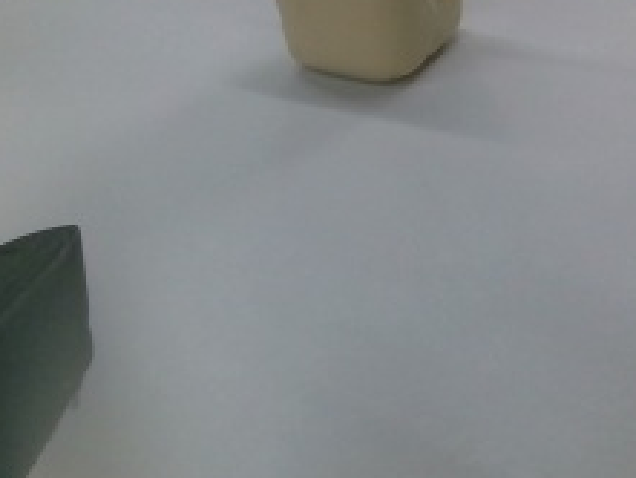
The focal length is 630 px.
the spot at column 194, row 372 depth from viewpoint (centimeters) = 21.5
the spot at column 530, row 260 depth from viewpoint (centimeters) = 22.5
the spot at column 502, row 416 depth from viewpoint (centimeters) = 18.4
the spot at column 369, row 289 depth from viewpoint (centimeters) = 22.9
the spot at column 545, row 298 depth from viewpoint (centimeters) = 21.2
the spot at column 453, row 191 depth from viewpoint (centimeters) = 25.9
